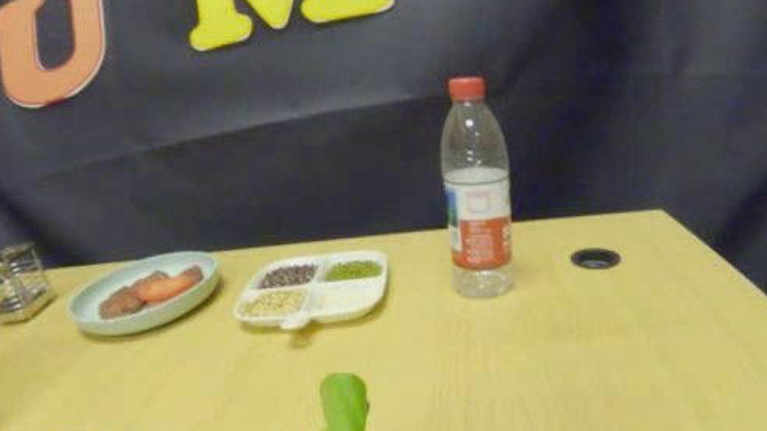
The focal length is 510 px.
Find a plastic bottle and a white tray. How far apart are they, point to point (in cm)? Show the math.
Plastic bottle: pixel (471, 138), depth: about 44.7 cm
White tray: pixel (331, 300), depth: about 53.0 cm
Gap across the image: about 22.0 cm
Depth gap = 53.0 - 44.7 = 8.3 cm
Straight-line distance = sqrt(gap across the image^2 + depth gap^2) = sqrt(22.0^2 + 8.3^2) = 23.5 cm
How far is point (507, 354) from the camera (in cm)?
40.3
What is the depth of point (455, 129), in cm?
45.2
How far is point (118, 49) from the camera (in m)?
0.781
